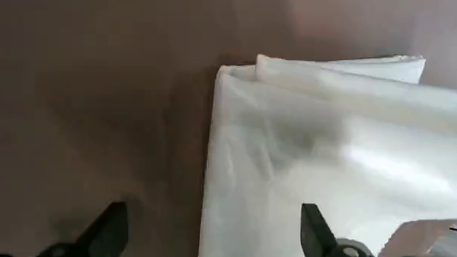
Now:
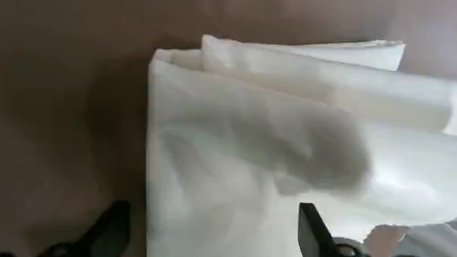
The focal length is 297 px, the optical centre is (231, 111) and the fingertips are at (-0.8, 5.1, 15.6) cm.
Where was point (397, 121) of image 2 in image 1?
[416, 125]
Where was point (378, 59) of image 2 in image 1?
[400, 73]
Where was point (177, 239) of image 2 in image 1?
[228, 221]
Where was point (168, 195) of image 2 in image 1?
[223, 185]
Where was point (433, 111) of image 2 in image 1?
[449, 118]
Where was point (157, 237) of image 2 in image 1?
[211, 219]
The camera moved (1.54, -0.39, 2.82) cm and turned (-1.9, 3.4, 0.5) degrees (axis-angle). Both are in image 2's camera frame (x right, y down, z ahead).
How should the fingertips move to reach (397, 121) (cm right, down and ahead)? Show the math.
Same point in image 1: (416, 125)
Lens distortion: small
Without the rotation = (416, 125) rotated by (1.9, -3.4, -0.5) degrees = (392, 113)
Shift in y = 113 - 121 = -8 px, too small to triangulate
Depth by eye ≈ 15.5 cm
Right of the camera = (x - centre x) * depth / focal length = (397 - 231) * 15.5 / 297 = 8.7 cm
Down from the camera = (y - centre y) * depth / focal length = (121 - 111) * 15.5 / 297 = 0.5 cm
Offset = (right, down, depth) - fingertips = (8.7, 0.5, 15.5) - (-0.8, 5.1, 15.6) = (9.5, -4.6, -0.1) cm
If I closed now, would that point be between the fingertips? no
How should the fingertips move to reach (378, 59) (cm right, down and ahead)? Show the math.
Same point in image 1: (400, 73)
Lens distortion: small
Without the rotation = (400, 73) rotated by (1.9, -3.4, -0.5) degrees = (378, 63)
Shift in y = 63 - 59 = 4 px, too small to triangulate
Depth by eye ≈ 19.9 cm
Right of the camera = (x - centre x) * depth / focal length = (378 - 231) * 19.9 / 297 = 9.8 cm
Down from the camera = (y - centre y) * depth / focal length = (59 - 111) * 19.9 / 297 = -3.5 cm
Offset = (right, down, depth) - fingertips = (9.8, -3.5, 19.9) - (-0.8, 5.1, 15.6) = (10.6, -8.6, 4.3) cm
If I closed now, would that point be between the fingertips? no
